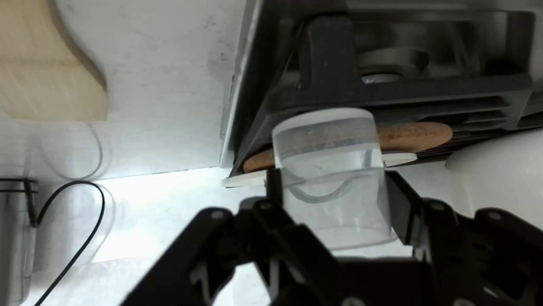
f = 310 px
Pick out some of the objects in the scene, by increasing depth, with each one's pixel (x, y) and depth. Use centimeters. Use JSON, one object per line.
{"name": "black dish rack", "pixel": [326, 69], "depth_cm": 14.3}
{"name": "wooden cutting board", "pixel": [44, 75], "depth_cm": 16.8}
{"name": "brown cork trivet", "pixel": [414, 137], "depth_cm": 21.6}
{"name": "white round container", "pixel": [506, 173], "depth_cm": 35.5}
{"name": "stainless steel container", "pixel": [18, 236], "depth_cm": 47.1}

